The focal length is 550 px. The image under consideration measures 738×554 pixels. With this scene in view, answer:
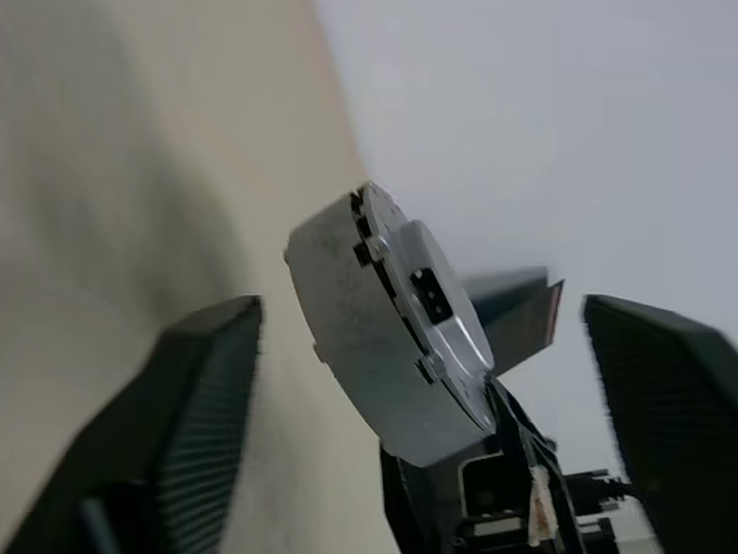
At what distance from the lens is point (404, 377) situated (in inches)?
4.86

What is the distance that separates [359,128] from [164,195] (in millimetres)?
492

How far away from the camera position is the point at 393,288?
0.12m

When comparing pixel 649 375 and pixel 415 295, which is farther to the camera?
pixel 415 295

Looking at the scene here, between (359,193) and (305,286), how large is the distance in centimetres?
2.9

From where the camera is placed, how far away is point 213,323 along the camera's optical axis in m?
0.09

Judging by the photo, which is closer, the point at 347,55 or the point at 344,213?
the point at 344,213

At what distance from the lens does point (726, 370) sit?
68 millimetres

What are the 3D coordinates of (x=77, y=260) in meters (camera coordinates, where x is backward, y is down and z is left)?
(-0.159, -0.005, 0.084)

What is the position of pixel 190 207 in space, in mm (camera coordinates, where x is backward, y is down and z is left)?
(-231, -29, 74)

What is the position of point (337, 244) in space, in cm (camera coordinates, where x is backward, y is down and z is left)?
(-12.7, -0.8, 0.7)

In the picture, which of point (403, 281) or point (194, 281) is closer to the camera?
point (403, 281)

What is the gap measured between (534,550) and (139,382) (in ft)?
0.55

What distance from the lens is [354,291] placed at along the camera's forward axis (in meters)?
0.12

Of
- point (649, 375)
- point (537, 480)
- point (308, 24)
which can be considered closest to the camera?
point (649, 375)

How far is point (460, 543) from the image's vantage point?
7.81 inches

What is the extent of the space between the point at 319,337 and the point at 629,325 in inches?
2.57

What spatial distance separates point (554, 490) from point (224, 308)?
14.7 cm

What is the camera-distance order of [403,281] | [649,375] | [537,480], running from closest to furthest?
[649,375] < [403,281] < [537,480]

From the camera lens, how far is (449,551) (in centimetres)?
19.9

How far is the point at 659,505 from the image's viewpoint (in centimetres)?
8.2

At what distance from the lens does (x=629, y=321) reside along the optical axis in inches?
3.45

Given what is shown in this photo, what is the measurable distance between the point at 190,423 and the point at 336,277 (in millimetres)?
62
